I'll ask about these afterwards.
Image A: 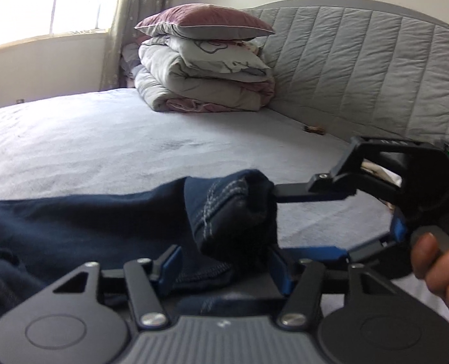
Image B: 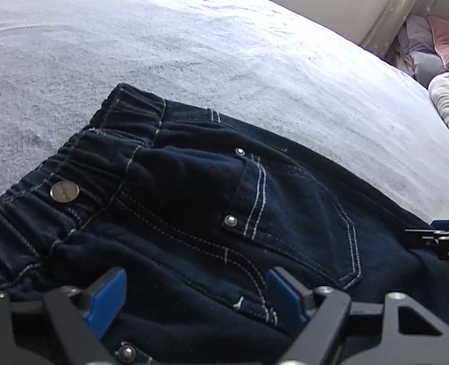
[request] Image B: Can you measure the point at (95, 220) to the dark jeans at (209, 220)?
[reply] 2.5 in
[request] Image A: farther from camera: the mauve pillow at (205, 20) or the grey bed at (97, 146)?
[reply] the mauve pillow
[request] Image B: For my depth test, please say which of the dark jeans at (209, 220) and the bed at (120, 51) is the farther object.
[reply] the bed
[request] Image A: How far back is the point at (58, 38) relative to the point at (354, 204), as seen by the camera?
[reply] 44.2 in
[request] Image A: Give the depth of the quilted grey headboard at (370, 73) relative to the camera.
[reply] 27.0 in
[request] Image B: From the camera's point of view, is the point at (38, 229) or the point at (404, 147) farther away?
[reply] the point at (404, 147)
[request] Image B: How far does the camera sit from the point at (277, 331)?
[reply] 6.1 in
